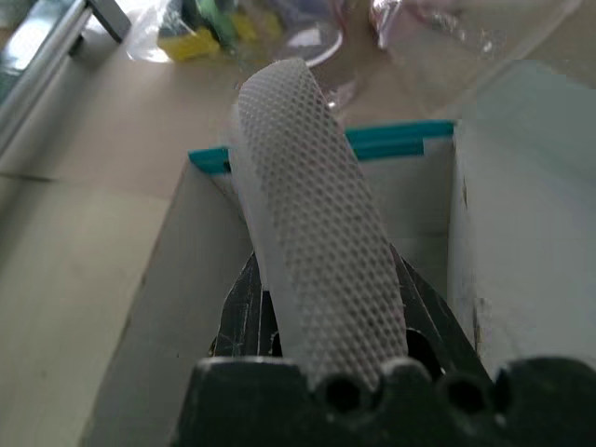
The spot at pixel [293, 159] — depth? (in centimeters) 7
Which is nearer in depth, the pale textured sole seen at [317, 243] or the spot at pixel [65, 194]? pale textured sole seen at [317, 243]
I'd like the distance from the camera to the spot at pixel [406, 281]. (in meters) 0.07
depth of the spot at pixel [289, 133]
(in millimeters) 71
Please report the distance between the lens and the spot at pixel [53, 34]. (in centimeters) 42
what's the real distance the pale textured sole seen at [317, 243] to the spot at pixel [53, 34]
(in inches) 20
